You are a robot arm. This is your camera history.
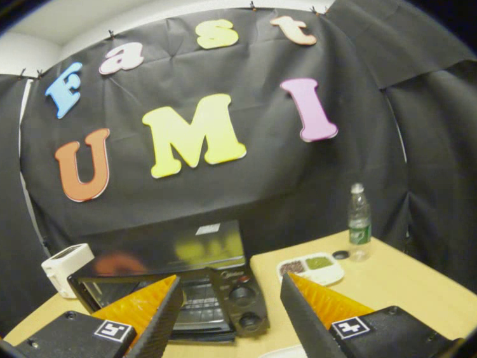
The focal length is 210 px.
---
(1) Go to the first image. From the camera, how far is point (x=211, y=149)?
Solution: 75.3 centimeters
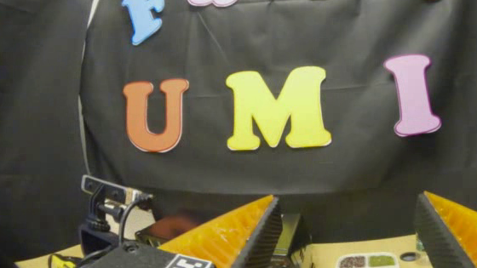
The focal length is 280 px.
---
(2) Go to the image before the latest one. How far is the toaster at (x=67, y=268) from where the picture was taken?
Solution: 48.7 centimeters
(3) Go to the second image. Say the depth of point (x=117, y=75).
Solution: 112.3 centimeters
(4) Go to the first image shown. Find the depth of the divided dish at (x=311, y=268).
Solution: 48.3 centimeters
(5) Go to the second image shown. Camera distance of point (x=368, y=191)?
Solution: 84.0 centimeters
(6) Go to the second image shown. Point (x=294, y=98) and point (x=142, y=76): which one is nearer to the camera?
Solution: point (x=294, y=98)
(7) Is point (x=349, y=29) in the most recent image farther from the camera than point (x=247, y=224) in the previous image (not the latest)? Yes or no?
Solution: yes
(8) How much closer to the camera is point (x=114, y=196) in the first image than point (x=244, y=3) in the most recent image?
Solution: 25.4 centimeters
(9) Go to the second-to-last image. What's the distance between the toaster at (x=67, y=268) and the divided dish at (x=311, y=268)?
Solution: 84.5 centimeters
